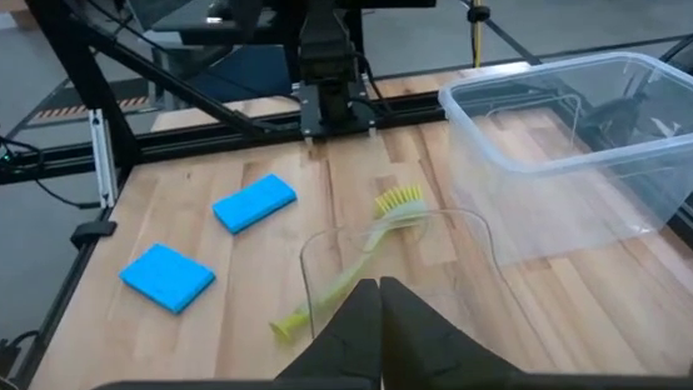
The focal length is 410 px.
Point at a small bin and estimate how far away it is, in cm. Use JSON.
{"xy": [591, 135], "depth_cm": 56.5}
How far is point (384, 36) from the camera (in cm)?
326.7
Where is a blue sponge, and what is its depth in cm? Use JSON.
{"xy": [163, 274], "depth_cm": 48.3}
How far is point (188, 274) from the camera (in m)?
0.479
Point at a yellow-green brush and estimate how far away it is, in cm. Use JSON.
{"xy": [399, 203], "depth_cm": 51.1}
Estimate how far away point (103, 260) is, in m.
0.532
